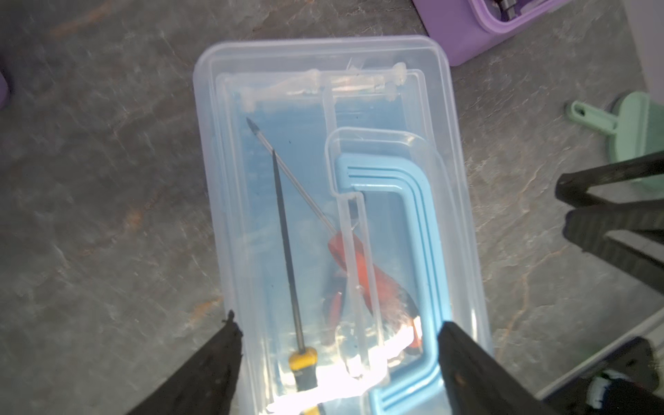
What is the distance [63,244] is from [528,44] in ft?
1.830

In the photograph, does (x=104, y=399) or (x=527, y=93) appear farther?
(x=527, y=93)

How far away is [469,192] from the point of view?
282 millimetres

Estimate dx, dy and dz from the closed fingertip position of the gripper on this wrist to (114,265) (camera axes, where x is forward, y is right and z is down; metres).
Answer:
(0.115, -0.199, 0.001)

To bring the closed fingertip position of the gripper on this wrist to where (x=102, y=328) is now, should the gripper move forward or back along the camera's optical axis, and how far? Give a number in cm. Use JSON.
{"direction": "forward", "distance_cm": 11.2}

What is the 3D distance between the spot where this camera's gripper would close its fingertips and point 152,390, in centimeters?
23.0

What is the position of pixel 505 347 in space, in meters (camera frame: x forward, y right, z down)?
(0.282, 0.208, 0.163)

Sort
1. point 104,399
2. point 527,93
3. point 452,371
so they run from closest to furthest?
point 452,371 < point 104,399 < point 527,93

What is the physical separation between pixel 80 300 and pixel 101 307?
0.017 meters

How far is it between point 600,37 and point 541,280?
1.109ft

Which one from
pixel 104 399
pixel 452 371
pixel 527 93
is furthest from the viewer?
pixel 527 93

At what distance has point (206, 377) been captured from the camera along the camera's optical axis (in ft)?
0.235

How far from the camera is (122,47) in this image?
218 millimetres

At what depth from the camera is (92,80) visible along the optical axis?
0.699 ft

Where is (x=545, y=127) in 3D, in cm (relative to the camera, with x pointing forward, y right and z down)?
(30.7, 28.0, -9.6)

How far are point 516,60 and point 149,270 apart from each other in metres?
0.481

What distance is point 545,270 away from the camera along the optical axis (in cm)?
29.8

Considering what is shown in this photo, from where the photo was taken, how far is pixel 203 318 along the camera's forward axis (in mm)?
222

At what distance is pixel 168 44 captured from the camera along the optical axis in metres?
0.226

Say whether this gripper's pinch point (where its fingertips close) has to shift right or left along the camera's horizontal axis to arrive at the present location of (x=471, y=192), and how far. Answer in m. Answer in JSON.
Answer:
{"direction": "right", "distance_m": 0.168}

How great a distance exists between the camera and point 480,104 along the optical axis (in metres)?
0.290

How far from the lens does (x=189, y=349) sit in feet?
0.718

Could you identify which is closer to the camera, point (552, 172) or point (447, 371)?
point (447, 371)

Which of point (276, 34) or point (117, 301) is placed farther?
point (276, 34)

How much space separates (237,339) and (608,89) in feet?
1.745

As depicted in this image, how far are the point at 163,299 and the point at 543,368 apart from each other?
44.3 cm

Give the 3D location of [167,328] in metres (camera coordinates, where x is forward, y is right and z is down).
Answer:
(0.216, -0.155, 0.108)
